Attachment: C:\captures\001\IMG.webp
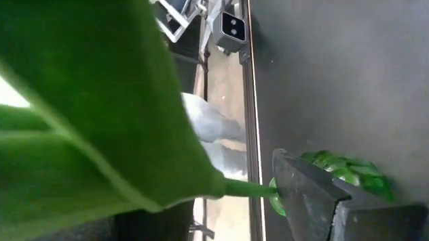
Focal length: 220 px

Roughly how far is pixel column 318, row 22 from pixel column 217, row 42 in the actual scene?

about 14 cm

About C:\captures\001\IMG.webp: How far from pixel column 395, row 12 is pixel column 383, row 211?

about 21 cm

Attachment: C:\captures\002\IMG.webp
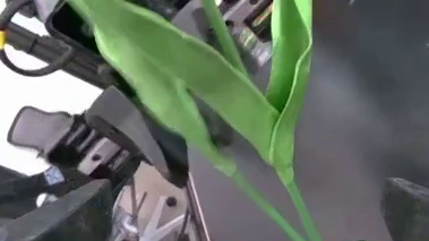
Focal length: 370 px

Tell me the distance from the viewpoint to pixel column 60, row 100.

about 366 cm

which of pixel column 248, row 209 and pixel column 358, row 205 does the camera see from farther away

pixel column 248, row 209

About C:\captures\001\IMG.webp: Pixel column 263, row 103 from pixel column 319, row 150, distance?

about 10 cm

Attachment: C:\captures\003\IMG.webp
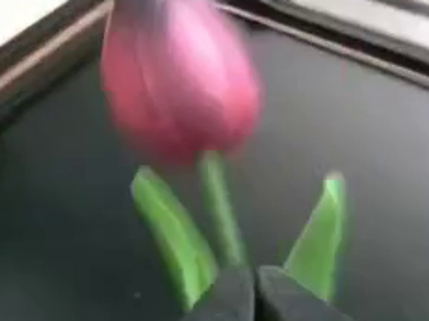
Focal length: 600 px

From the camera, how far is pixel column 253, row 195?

about 49 cm

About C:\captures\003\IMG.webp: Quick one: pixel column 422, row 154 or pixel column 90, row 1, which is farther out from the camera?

pixel column 90, row 1

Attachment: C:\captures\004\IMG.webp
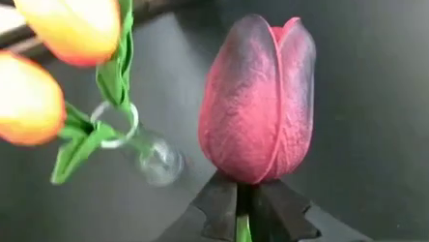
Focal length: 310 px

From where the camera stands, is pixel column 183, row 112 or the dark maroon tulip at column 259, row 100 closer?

the dark maroon tulip at column 259, row 100

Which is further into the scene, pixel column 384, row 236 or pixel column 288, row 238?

pixel column 384, row 236

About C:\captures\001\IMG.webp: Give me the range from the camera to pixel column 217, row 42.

about 33 cm

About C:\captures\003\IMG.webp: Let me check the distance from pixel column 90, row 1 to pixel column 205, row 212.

about 34 cm

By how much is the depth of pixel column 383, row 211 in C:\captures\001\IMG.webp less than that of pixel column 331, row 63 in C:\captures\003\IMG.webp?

55 cm

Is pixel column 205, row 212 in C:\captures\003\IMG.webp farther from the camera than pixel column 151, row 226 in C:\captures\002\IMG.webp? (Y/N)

N

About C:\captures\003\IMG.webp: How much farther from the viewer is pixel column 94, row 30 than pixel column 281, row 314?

about 57 cm

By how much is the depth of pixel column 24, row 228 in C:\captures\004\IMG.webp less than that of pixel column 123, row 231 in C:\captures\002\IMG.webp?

165 cm

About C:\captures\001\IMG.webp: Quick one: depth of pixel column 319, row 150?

about 22 cm

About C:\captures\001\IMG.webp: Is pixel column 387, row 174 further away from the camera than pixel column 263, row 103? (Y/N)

N

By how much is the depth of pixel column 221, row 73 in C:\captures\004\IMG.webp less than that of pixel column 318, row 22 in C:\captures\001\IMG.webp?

15 cm

